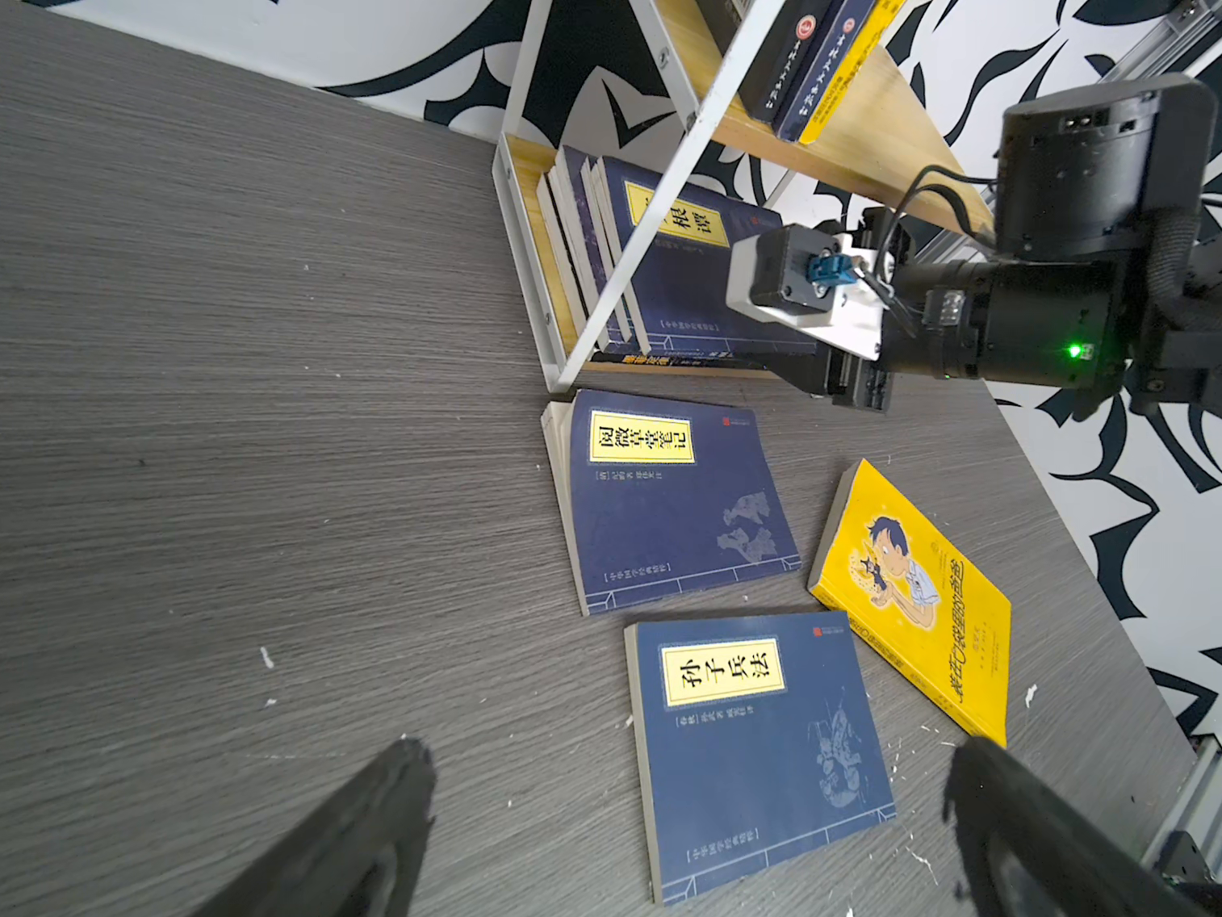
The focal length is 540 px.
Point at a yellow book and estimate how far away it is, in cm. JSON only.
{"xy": [928, 610], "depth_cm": 47.6}
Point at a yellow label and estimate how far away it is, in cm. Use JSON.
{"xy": [718, 671], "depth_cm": 34.5}
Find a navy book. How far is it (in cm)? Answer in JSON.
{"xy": [756, 734], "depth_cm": 34.1}
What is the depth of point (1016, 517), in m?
0.671
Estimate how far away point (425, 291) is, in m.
0.364
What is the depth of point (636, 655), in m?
0.319
